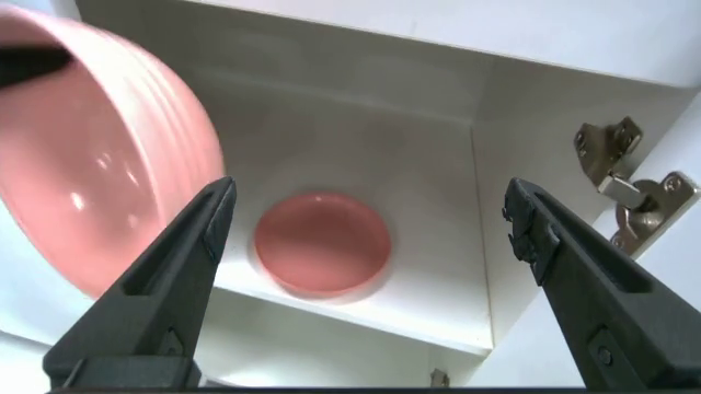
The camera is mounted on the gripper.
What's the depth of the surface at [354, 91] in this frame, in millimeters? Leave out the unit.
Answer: 752
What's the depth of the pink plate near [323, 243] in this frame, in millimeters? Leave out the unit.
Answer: 441
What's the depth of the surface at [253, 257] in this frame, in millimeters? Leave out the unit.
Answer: 429
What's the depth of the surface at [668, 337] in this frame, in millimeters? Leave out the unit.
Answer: 65
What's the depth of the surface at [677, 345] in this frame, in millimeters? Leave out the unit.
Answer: 64
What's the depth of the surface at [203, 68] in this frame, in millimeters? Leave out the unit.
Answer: 784
